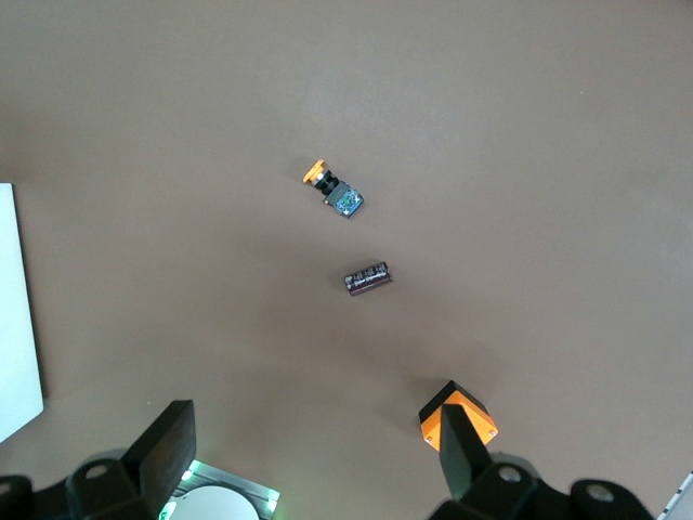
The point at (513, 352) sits 0.610 m from the camera.
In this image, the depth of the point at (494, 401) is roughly 0.628 m.
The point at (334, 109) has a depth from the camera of 0.547 m.
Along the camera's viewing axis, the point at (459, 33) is 0.521 m out.
